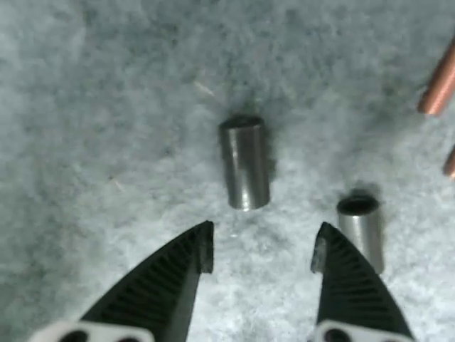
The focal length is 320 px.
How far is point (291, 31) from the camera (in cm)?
12.0
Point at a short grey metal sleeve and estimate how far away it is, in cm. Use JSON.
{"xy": [242, 133], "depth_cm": 11.7}
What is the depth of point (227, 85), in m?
0.124
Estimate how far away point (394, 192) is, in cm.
14.8
